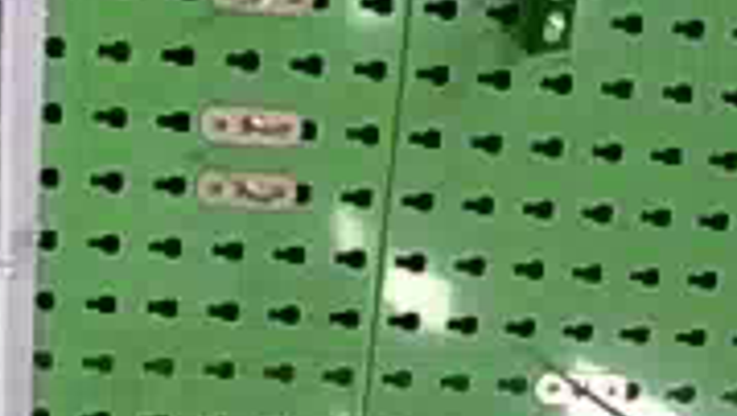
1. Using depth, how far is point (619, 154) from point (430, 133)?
Approximately 16.8 cm.
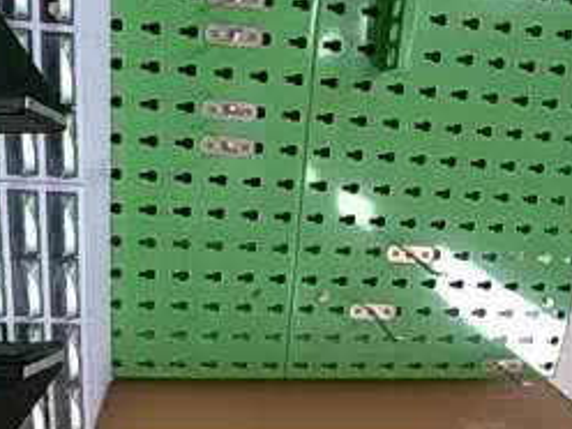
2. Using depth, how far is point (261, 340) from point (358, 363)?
Approximately 19.1 cm.
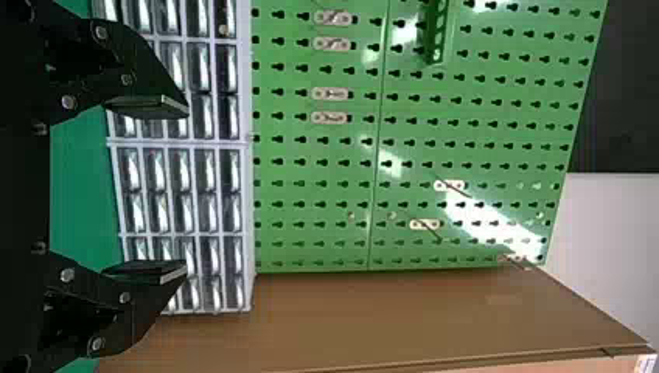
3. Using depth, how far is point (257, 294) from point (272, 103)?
Approximately 47.2 cm.
